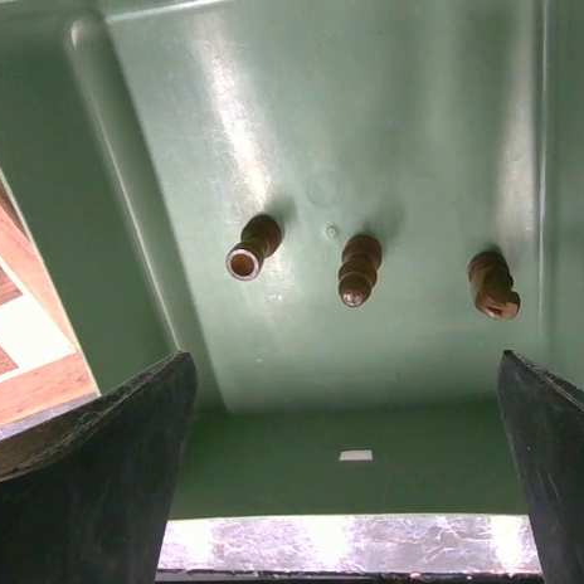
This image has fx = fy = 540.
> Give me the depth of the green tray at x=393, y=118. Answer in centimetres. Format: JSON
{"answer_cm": 20.6}
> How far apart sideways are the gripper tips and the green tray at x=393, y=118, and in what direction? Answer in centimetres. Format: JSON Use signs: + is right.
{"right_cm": 1.8}
